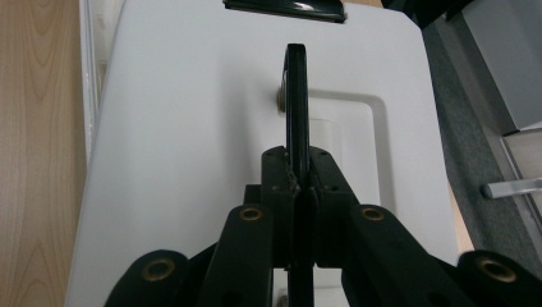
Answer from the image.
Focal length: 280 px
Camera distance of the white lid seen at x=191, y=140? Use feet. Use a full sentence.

The white lid seen at x=191, y=140 appears at a camera distance of 0.5 feet.

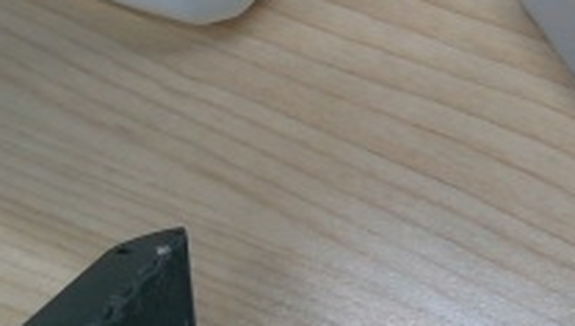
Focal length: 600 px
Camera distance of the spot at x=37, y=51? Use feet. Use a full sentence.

The spot at x=37, y=51 appears at a camera distance of 0.5 feet.

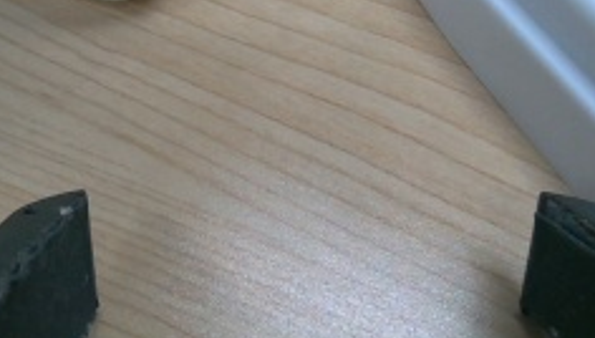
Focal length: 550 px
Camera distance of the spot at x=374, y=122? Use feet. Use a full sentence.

The spot at x=374, y=122 appears at a camera distance of 0.4 feet.

